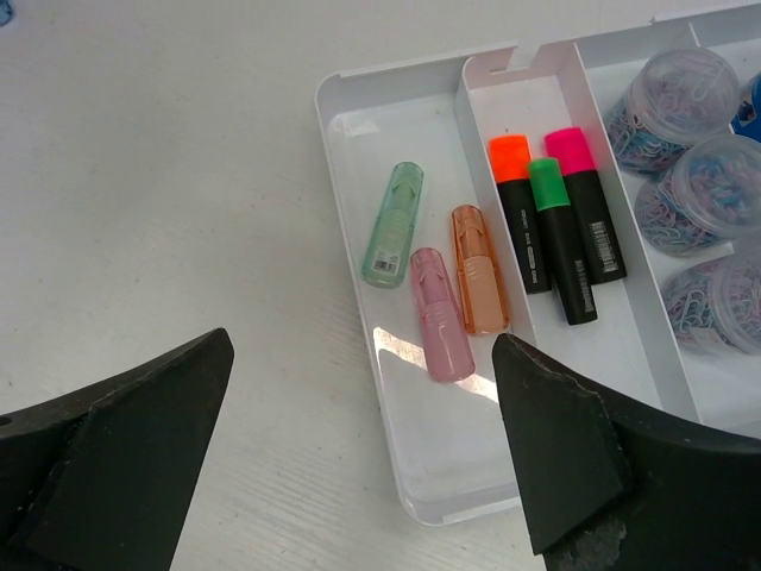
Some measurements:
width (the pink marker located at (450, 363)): 2.5 cm.
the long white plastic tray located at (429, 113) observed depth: 32.8 cm.
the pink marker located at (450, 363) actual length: 8.5 cm.
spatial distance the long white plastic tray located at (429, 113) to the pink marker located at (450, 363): 17.6 cm.
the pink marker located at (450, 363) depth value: 28.0 cm.
